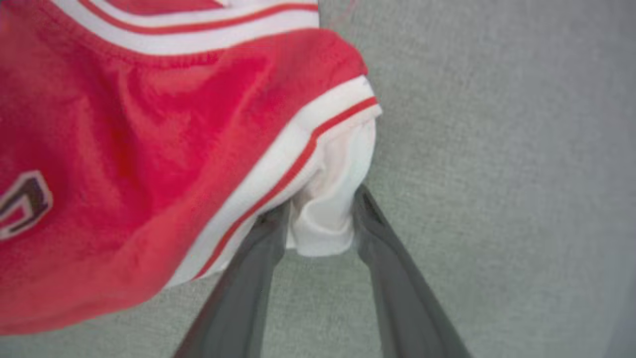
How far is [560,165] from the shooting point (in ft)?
0.447

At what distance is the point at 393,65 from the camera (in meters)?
0.121

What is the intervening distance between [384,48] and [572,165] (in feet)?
0.438

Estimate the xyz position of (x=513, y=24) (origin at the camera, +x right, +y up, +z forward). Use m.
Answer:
(0.112, 0.087, 0.132)

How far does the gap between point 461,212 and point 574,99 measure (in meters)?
0.104

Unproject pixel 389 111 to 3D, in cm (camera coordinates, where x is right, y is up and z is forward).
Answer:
(3.7, 3.3, 12.2)

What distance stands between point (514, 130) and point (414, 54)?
0.235 feet

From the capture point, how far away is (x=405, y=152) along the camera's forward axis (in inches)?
4.88

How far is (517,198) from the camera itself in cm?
13.3

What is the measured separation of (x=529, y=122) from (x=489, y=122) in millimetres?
27

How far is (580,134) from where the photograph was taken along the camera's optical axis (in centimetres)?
13.8

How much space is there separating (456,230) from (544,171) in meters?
0.067

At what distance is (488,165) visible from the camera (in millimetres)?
130

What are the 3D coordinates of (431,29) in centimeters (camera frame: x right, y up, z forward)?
(6.0, 7.7, 12.4)

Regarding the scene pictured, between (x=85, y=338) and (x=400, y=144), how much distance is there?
7.64 inches

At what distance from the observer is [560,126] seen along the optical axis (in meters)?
0.136

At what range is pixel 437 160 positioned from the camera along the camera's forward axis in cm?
12.6

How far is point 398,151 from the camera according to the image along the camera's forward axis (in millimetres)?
123
